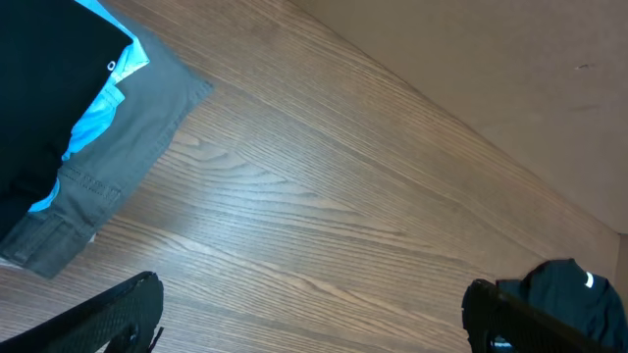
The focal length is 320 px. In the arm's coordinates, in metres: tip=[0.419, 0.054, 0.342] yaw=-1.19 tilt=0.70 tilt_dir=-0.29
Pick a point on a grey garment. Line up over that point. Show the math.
Grey garment: pixel (103, 172)
Going straight down, the gripper lands at: (186, 219)
Error right in the image: about -0.087 m
Error up in the image: about 0.052 m
Image right, in the arm's axes = (cos(yaw), sin(yaw)) = (cos(-1.19), sin(-1.19)) = (0.372, -0.928)
Image up, in the arm's axes = (-sin(yaw), cos(yaw)) = (0.928, 0.372)
Move = error right * image right + error up * image up = -0.087 * (0.372, -0.928) + 0.052 * (0.928, 0.372) = (0.016, 0.100) m
Goal = tip + move = (0.419, 0.054) + (0.016, 0.100) = (0.435, 0.154) m
Distance to move = sqrt(0.016^2 + 0.100^2) = 0.101 m
Already lined up (within 0.02 m)? 0.101 >= 0.02, so no
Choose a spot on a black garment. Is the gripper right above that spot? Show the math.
Black garment: pixel (62, 44)
Going straight down, the gripper lands at: (186, 219)
Error right in the image: about -0.117 m
Error up in the image: about 0.155 m
Image right, in the arm's axes = (cos(yaw), sin(yaw)) = (cos(-1.19), sin(-1.19)) = (0.372, -0.928)
Image up, in the arm's axes = (-sin(yaw), cos(yaw)) = (0.928, 0.372)
Move = error right * image right + error up * image up = -0.117 * (0.372, -0.928) + 0.155 * (0.928, 0.372) = (0.100, 0.166) m
Goal = tip + move = (0.419, 0.054) + (0.100, 0.166) = (0.519, 0.220) m
Distance to move = sqrt(0.100^2 + 0.166^2) = 0.194 m
Lined up (within 0.02 m)? 0.194 >= 0.02, so no
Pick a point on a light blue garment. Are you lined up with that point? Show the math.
Light blue garment: pixel (94, 122)
Going straight down, the gripper lands at: (186, 219)
Error right in the image: about -0.096 m
Error up in the image: about 0.100 m
Image right, in the arm's axes = (cos(yaw), sin(yaw)) = (cos(-1.19), sin(-1.19)) = (0.372, -0.928)
Image up, in the arm's axes = (-sin(yaw), cos(yaw)) = (0.928, 0.372)
Move = error right * image right + error up * image up = -0.096 * (0.372, -0.928) + 0.100 * (0.928, 0.372) = (0.057, 0.126) m
Goal = tip + move = (0.419, 0.054) + (0.057, 0.126) = (0.476, 0.180) m
Distance to move = sqrt(0.057^2 + 0.126^2) = 0.138 m
Lined up (within 0.02 m)? 0.138 >= 0.02, so no
